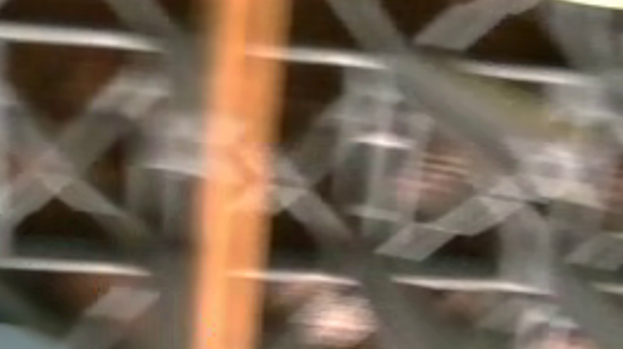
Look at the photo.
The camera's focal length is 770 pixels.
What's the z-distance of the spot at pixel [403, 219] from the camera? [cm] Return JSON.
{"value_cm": 20.1}

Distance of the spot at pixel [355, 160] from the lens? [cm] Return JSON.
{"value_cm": 19.3}

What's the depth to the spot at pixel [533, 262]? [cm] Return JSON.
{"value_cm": 21.1}

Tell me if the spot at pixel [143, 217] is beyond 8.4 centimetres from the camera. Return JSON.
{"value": true}

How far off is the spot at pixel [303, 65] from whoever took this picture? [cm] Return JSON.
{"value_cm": 18.6}

